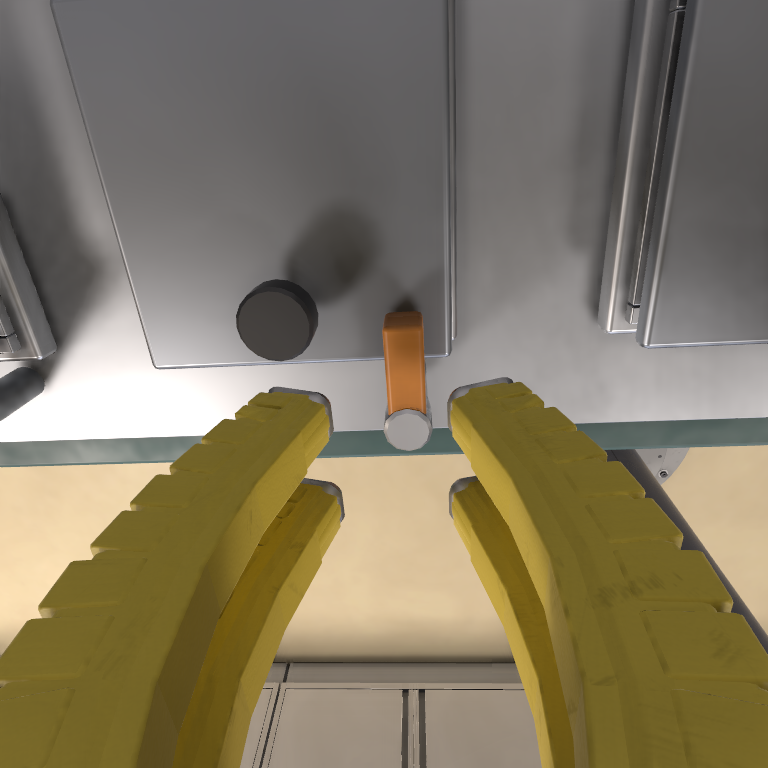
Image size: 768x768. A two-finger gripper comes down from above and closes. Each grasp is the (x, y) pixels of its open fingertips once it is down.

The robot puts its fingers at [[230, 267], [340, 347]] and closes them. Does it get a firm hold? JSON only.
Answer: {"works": true}

